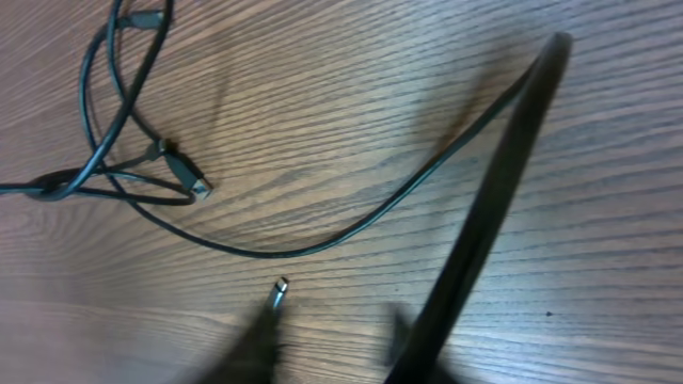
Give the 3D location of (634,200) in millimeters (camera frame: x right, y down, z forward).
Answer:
(139, 4, 161)

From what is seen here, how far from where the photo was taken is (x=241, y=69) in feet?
0.716

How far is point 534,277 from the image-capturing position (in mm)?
192

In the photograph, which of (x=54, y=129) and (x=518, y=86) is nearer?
(x=518, y=86)

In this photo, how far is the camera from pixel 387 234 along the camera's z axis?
21.9 centimetres

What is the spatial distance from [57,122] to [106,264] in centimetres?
14.7

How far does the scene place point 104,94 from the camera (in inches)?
10.77

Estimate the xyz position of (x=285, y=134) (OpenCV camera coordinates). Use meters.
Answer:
(-0.034, -0.036, 0.222)

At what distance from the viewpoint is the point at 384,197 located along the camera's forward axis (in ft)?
0.690

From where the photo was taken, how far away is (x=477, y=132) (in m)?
0.177

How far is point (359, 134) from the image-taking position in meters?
0.203

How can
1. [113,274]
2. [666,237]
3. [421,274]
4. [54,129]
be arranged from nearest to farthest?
1. [666,237]
2. [421,274]
3. [54,129]
4. [113,274]

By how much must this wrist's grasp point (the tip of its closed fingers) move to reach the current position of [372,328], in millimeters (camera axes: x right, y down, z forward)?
(25, 65, 155)

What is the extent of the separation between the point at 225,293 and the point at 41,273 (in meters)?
0.292

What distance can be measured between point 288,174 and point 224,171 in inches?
2.11

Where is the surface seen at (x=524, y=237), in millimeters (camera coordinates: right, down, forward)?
(101, 25, 187)

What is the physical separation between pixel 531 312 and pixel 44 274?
52.0 centimetres

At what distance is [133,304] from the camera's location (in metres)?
0.362

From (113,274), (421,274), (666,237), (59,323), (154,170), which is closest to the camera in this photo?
(666,237)

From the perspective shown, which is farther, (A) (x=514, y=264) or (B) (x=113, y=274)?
(B) (x=113, y=274)

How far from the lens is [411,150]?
195mm

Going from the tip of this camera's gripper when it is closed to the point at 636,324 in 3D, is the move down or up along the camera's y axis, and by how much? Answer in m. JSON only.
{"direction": "down", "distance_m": 0.036}

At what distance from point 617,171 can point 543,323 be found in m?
0.095

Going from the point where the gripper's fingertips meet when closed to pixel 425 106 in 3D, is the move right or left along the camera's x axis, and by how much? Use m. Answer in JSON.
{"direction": "right", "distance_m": 0.046}

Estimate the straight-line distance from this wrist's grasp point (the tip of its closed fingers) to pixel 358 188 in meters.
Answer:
0.127

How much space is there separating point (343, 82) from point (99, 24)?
0.195 m

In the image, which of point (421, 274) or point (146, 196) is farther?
point (146, 196)
